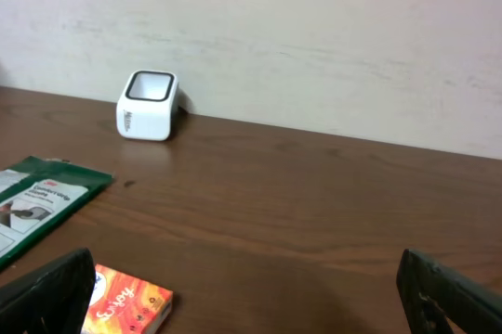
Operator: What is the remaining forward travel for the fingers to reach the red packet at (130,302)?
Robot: around 0.09 m
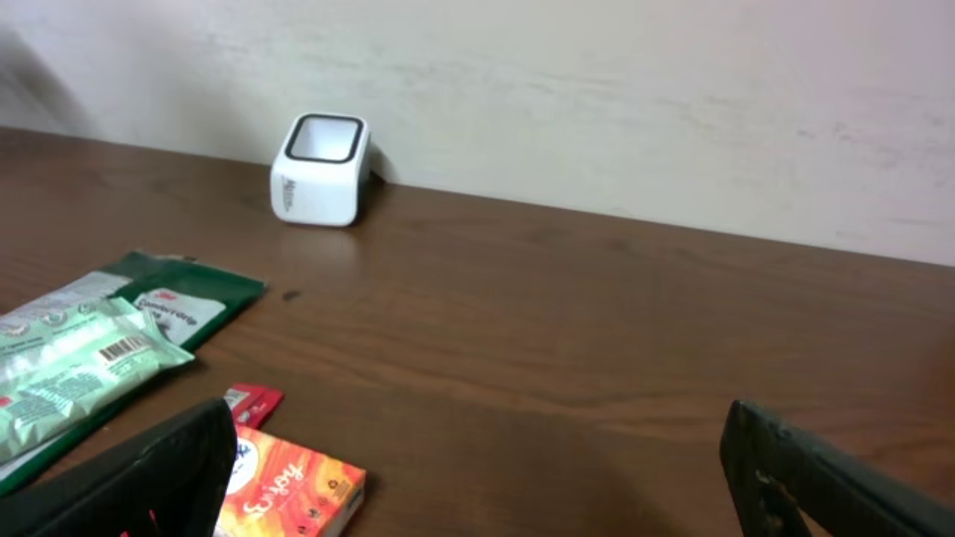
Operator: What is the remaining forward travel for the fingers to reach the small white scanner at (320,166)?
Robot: around 0.41 m
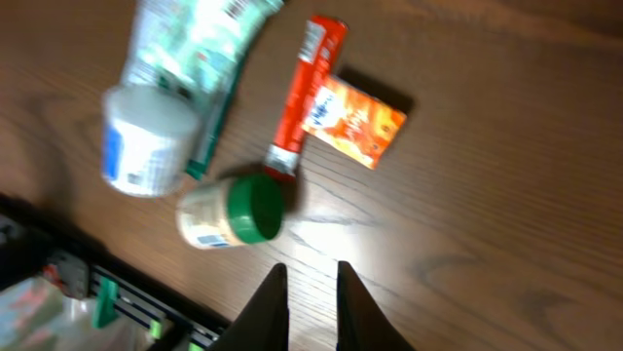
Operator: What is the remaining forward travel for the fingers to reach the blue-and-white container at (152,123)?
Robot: around 0.20 m
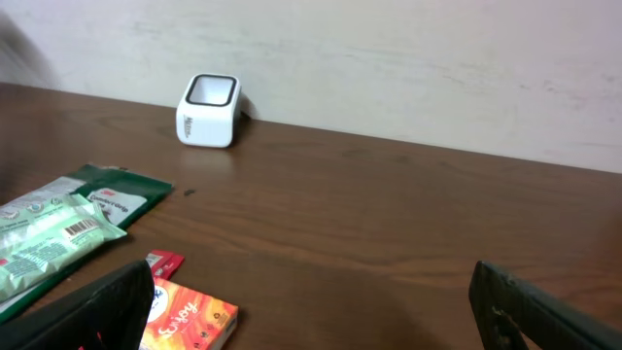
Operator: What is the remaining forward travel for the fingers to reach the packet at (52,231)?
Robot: around 0.16 m
